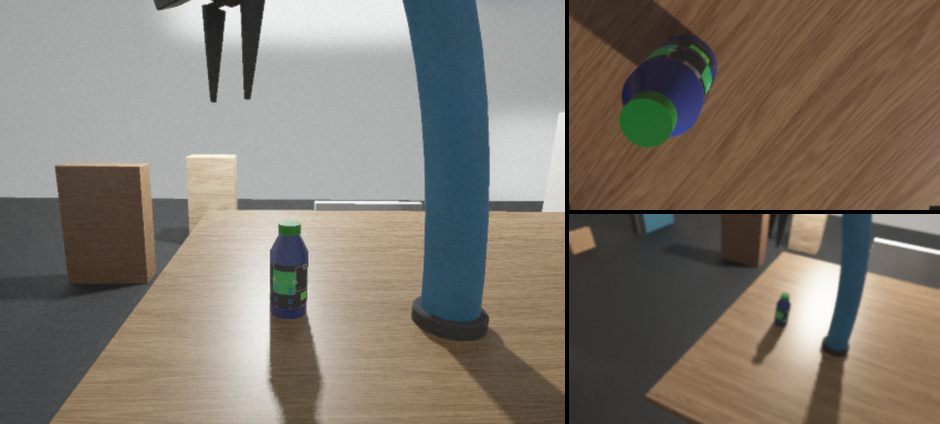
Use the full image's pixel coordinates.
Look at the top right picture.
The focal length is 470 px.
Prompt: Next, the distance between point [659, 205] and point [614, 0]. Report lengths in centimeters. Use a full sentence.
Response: Point [659, 205] and point [614, 0] are 18.3 centimeters apart.

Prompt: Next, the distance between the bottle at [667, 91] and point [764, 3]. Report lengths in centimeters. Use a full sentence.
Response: The bottle at [667, 91] and point [764, 3] are 12.3 centimeters apart.

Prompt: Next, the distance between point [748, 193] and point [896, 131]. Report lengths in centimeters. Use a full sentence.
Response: Point [748, 193] and point [896, 131] are 14.1 centimeters apart.

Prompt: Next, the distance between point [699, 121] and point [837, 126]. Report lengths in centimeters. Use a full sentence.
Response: Point [699, 121] and point [837, 126] are 11.7 centimeters apart.

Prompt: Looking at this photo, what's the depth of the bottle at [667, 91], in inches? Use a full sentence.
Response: Looking through the camera, the bottle at [667, 91] is about 11.2 inches away.

